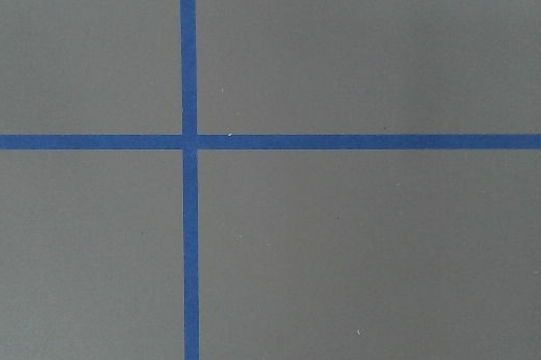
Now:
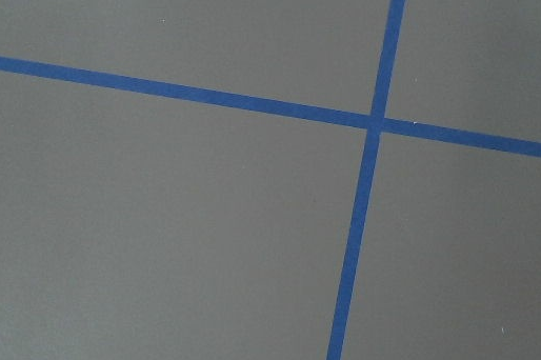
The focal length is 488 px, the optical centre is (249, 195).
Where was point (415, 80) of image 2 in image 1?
[221, 90]
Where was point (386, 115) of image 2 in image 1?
[199, 131]
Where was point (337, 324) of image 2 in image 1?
[189, 354]
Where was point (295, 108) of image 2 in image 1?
[103, 139]
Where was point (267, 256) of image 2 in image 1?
[104, 297]
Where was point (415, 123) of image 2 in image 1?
[230, 135]
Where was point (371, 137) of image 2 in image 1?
[187, 156]
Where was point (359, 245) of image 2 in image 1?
[197, 270]
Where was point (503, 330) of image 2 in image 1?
[358, 330]
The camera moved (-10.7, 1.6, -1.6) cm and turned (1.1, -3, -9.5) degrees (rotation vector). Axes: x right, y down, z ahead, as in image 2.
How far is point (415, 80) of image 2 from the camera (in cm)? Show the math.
In image 1: (221, 90)
Lens distortion: small
Corrected for the turn = (221, 90) rotated by (-1.1, 3, 9.5) degrees = (263, 99)
Parallax in x = 263 - 415 = -152 px
Pixels from centre = 263 - 249 = 14 px
Depth = (focal length · move right - pixels from centre · move ahead) / parallax = (488 · (-10.7) - 14 · (-1.6)) / (-152) = (-5221.6 - (-22.4)) / (-152) = -5199.2 / (-152) = 34.2 cm
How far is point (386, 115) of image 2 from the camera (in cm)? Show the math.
In image 1: (199, 131)
Lens distortion: small
Corrected for the turn = (199, 131) rotated by (-1.1, 3, 9.5) degrees = (235, 135)
Parallax in x = 235 - 386 = -151 px
Pixels from centre = 235 - 249 = -14 px
Depth = (focal length · move right - pixels from centre · move ahead) / parallax = (488 · (-10.7) - (-14) · (-1.6)) / (-151) = (-5221.6 - 22.4) / (-151) = -5244 / (-151) = 34.7 cm
